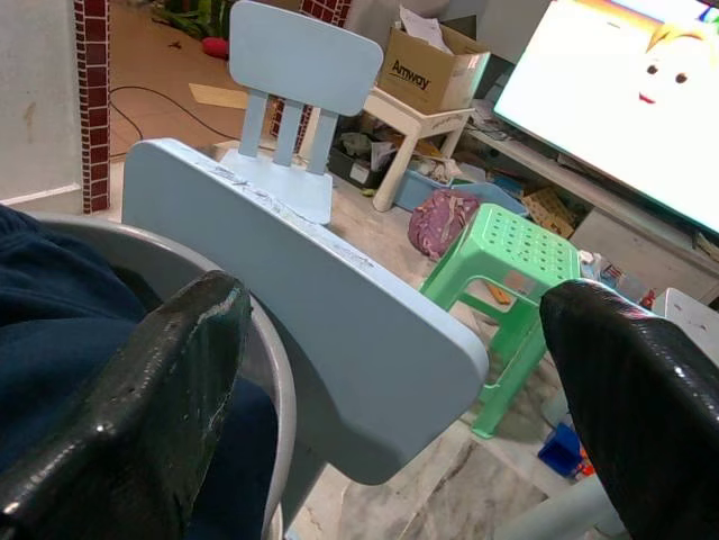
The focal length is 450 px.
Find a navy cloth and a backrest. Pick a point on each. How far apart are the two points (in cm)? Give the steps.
Navy cloth: at (46, 348), depth ~ 15.9 cm
Backrest: at (288, 55), depth ~ 97.7 cm
Offset across the image ~ 48.4 cm
Depth offset = 97.7 - 15.9 = 81.8 cm
Straight-line distance = sqrt(offset across the image**2 + depth offset**2) = sqrt(48.4**2 + 81.8**2) = 95.0 cm
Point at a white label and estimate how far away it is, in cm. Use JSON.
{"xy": [357, 173], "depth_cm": 155.9}
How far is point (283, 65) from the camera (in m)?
0.98
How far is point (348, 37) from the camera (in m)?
0.97
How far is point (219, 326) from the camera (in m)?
0.08
